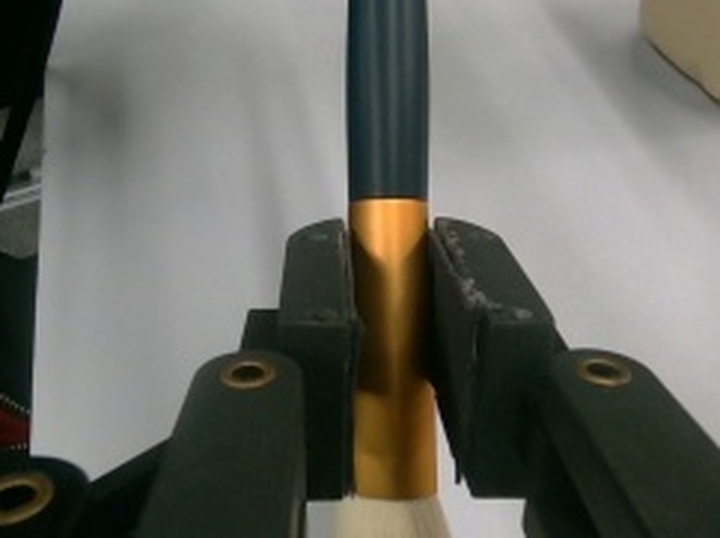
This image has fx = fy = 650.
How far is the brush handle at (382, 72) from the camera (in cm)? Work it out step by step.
True size ≈ 1.1 cm
Opposite edges: (349, 72), (426, 72)
Size in pixels = 426 − 349 = 77 px
Depth = focal length × true size ÷ size in pixels = 650 × 1.1 ÷ 77 = 9.3 cm
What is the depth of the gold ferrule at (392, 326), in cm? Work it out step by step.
True size ≈ 4.1 cm
Opposite edges: (390, 200), (396, 497)
Size in pixels = √((396 − 390)² + (497 − 200)²) = 297 px
Depth = focal length × true size ÷ size in pixels = 650 × 4.1 ÷ 297 = 9.0 cm
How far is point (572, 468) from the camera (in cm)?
6.6
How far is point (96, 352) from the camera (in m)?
0.25
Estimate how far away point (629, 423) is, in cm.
6.4
